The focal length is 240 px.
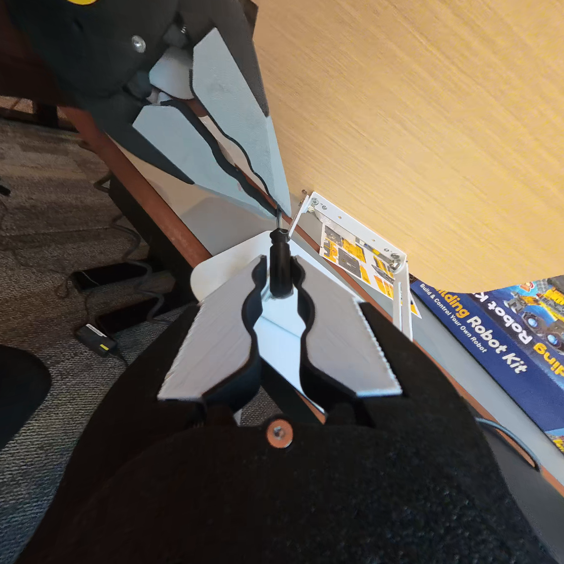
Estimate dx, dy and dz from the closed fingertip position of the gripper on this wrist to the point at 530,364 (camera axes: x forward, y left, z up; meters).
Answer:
(0.168, -0.337, -0.125)

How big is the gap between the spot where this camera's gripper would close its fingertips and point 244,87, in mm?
93

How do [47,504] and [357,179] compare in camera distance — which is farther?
[47,504]

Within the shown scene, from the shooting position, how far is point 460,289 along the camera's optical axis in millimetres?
302

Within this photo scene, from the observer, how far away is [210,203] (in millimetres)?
270

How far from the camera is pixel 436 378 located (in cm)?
6.8

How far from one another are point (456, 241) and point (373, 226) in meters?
0.084

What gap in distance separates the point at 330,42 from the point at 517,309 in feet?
1.407

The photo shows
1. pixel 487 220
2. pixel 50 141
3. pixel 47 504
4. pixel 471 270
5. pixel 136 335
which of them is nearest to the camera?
pixel 487 220

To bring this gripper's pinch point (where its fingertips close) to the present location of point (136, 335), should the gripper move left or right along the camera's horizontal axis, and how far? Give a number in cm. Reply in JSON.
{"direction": "left", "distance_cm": 48.4}

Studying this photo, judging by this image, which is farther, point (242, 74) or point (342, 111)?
point (342, 111)

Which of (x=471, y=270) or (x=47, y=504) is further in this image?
(x=47, y=504)

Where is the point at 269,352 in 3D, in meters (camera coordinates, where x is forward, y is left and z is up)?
(0.171, 0.009, -0.051)

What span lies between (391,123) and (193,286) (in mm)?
197

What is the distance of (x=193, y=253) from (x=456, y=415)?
8.61 inches

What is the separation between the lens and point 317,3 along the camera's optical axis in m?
0.147

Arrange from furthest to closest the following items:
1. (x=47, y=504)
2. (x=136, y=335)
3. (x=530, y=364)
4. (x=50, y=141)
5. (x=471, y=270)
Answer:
(x=50, y=141), (x=136, y=335), (x=47, y=504), (x=530, y=364), (x=471, y=270)

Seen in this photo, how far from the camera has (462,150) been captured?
179mm

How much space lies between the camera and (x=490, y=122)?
160mm

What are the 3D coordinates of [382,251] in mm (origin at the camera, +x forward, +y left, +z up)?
(301, -128, 39)

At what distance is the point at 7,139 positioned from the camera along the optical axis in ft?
3.366

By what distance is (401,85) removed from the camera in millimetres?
163

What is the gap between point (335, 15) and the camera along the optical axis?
0.148 metres

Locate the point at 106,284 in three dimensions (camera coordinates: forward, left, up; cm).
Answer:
(83.5, 62.0, -1.0)

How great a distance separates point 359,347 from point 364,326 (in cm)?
1.0

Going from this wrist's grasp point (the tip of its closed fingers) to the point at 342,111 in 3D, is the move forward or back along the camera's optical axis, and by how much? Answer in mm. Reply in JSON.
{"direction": "forward", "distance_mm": 38}
